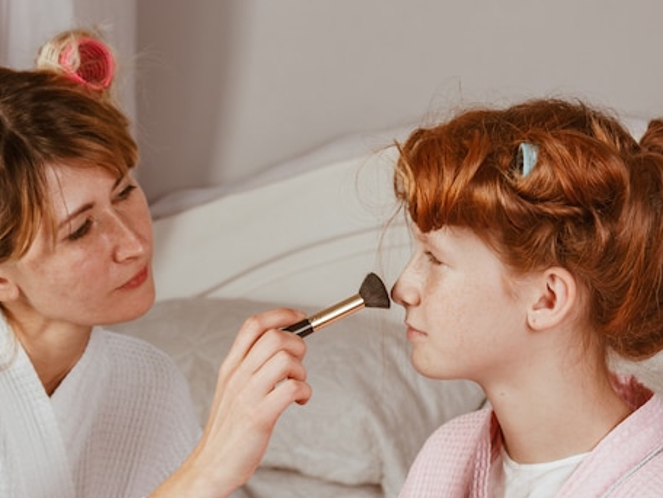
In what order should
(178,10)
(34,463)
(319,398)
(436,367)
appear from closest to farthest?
1. (436,367)
2. (34,463)
3. (319,398)
4. (178,10)

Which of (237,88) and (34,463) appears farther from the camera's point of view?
(237,88)

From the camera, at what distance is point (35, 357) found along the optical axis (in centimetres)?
149

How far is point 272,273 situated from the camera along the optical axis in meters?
2.40

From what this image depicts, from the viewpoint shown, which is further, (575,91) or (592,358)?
(575,91)

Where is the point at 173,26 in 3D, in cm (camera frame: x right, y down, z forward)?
(-31, -44, 244)

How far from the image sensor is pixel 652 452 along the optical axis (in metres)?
1.14

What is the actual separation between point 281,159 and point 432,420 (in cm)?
66

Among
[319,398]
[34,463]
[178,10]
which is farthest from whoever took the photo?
[178,10]

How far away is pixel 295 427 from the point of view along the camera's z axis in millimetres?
2034

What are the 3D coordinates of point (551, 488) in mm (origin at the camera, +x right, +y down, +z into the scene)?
(212, 231, 1190)

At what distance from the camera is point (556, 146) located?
109cm

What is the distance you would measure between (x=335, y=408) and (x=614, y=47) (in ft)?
2.69

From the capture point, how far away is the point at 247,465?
3.95 ft

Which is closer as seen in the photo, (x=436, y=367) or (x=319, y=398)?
(x=436, y=367)

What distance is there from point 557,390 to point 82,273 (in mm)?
543

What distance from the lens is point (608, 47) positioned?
221 cm

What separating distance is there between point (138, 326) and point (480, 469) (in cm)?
108

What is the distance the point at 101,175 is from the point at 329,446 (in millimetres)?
787

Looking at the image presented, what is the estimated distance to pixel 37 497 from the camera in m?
1.47

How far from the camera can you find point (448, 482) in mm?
1282

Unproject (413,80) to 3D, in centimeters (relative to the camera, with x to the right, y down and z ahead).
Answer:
(16, -32, 234)

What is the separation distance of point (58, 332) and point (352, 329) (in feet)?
2.57
